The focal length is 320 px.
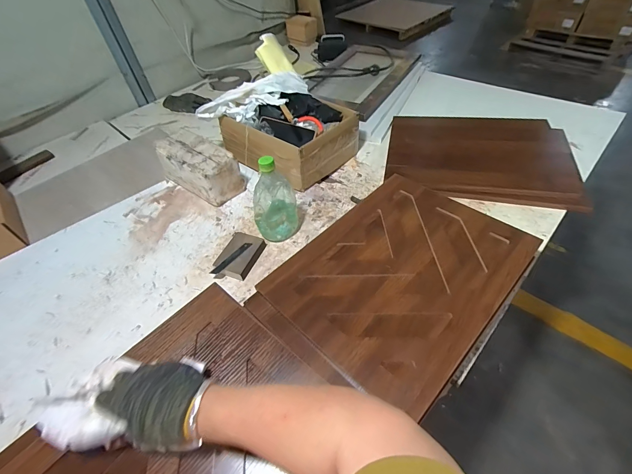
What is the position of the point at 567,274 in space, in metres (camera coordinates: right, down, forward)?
(1.437, 0.216, 1.808)

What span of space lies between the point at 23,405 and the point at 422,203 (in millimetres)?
817

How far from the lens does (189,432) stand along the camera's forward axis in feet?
1.11

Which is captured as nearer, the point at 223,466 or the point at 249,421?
the point at 249,421

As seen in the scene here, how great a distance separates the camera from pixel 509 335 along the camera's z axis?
150.9cm

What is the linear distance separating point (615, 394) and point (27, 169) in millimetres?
2347

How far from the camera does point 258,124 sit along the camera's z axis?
833 mm

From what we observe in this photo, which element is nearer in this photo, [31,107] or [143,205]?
[143,205]

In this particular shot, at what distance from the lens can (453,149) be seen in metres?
0.91

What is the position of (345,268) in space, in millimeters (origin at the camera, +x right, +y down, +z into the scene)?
(55, 59, 596)

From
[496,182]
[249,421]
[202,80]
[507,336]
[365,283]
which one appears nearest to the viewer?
[249,421]

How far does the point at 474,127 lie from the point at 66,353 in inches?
45.53

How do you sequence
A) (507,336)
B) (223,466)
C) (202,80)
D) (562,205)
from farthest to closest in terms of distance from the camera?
(507,336) > (202,80) > (562,205) > (223,466)

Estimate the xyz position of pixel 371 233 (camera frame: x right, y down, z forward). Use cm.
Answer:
(11.3, -0.7, 64.8)

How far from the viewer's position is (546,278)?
1787mm

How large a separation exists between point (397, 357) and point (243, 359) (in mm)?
226

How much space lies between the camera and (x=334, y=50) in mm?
1410

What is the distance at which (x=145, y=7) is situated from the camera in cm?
108.6

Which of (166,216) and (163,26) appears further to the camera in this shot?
(163,26)

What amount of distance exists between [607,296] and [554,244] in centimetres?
45.3

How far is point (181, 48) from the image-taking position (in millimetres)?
1239

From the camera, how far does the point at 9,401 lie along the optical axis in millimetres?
538

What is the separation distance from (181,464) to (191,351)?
140mm
